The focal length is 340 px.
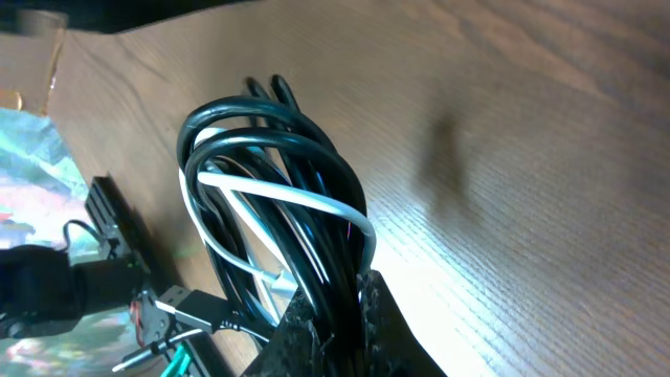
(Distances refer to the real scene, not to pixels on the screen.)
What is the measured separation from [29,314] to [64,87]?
1.767 ft

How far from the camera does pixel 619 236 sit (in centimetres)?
18.4

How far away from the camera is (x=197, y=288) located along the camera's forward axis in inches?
15.88

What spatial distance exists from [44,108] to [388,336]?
3.135ft

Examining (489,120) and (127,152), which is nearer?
(489,120)

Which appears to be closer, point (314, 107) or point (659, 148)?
point (659, 148)

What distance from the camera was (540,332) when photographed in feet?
0.666

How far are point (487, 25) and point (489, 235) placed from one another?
13.9 centimetres

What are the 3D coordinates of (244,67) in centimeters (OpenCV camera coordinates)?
(-9.4, -12.9, 36.5)

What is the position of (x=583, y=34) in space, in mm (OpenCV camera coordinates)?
(146, -89, 195)

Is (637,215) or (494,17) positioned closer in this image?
(637,215)

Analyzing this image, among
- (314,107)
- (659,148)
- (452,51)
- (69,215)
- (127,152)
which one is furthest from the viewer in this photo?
(69,215)

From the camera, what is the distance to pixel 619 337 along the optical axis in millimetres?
182

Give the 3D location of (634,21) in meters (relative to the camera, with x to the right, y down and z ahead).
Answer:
(0.164, -0.090, 0.183)

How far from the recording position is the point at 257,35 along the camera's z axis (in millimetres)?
355

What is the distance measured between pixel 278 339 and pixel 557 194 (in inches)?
7.89

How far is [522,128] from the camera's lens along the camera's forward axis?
0.694 feet

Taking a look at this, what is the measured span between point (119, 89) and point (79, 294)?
0.325m

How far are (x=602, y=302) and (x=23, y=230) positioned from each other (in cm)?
116.8

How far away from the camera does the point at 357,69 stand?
11.12 inches

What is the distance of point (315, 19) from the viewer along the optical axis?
31.0 cm

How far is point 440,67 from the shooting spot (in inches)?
9.56

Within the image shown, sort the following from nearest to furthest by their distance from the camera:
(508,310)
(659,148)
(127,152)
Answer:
1. (659,148)
2. (508,310)
3. (127,152)
